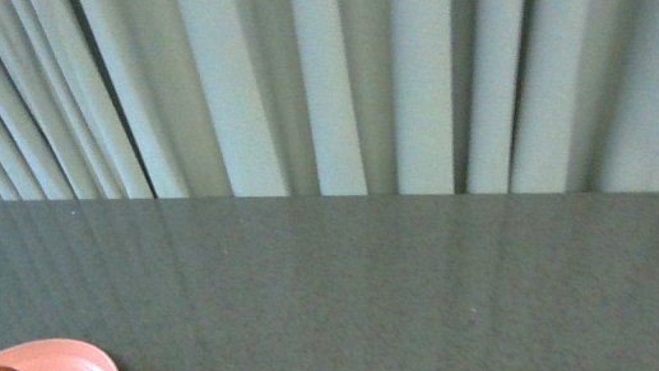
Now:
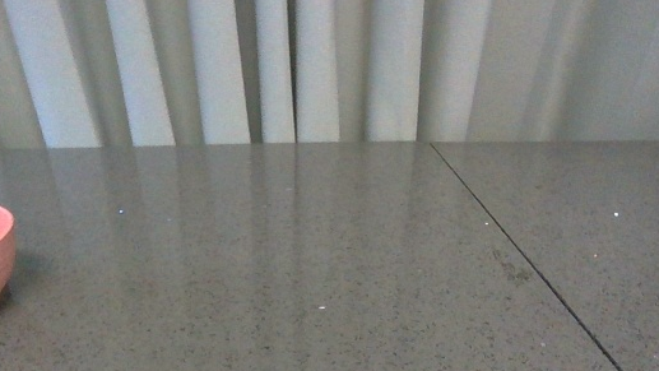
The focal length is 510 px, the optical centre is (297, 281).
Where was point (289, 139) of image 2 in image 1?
[501, 189]
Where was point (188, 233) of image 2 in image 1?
out of view
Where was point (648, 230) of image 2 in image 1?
out of view
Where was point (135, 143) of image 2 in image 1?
[324, 191]
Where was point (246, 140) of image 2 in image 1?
[449, 191]
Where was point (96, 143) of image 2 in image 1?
[283, 191]
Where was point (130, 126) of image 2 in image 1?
[319, 174]
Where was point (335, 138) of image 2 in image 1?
[559, 188]
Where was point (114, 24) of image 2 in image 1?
[309, 75]
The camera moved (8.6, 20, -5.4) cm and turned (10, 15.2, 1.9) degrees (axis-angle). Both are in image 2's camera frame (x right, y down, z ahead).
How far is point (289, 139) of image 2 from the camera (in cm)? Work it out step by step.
Match in image 1: (501, 189)
Lens distortion: small
Without the rotation = (501, 189) rotated by (-10, -15.2, -1.9) degrees = (352, 278)
Disparity in y = 278 - 139 = 139 px
Pixels from centre = 278 - 281 = -3 px
Depth = (focal length * move down - pixels from centre * move ahead) / disparity = (510 * 20 - (-3) * (-5.4)) / 139 = (10200 - 16.2) / 139 = 10183.8 / 139 = 73.3 cm
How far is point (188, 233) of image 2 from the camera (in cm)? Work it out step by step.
Match in image 1: out of view, so can't triangulate
Depth by eye ~ 46.4 cm
